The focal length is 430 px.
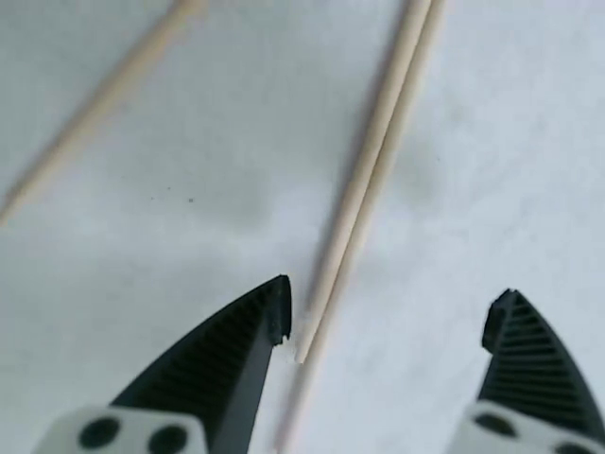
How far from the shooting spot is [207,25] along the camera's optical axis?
0.144 metres

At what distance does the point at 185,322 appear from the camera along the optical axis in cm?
17.9

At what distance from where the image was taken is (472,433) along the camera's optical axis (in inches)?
2.87

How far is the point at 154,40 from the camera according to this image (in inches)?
5.67

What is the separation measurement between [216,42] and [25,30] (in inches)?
2.41

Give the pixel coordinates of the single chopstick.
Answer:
(105, 96)

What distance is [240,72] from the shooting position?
5.92 inches

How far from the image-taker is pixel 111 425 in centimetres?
7.6

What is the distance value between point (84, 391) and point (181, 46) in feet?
0.481

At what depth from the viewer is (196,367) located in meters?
0.094

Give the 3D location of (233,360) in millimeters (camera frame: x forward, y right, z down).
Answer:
(96, -14, 31)

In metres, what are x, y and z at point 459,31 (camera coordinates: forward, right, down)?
(0.156, 0.059, -0.069)

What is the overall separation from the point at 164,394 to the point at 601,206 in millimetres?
194

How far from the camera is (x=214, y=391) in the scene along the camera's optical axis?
0.088 m

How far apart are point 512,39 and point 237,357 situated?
0.149 metres
